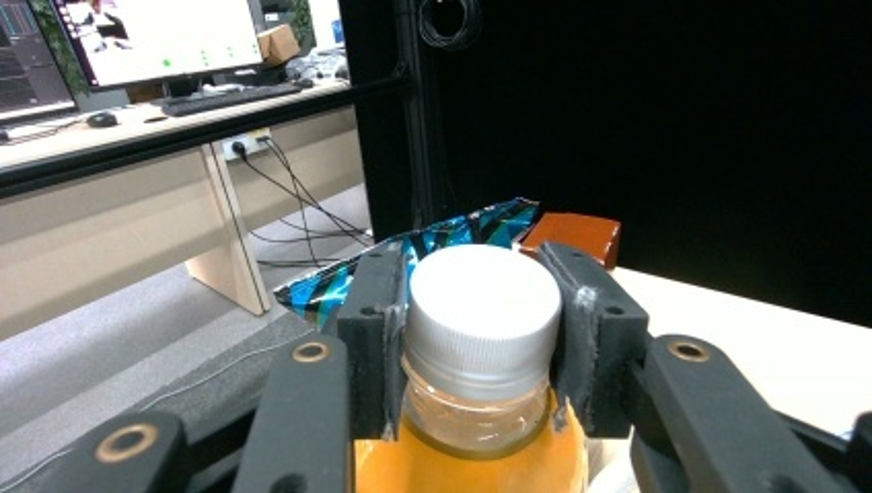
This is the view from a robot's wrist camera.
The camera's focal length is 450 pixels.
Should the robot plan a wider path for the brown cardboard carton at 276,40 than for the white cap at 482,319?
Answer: yes
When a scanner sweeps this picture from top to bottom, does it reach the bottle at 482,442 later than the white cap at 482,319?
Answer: yes
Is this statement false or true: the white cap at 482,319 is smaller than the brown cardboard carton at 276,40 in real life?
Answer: true
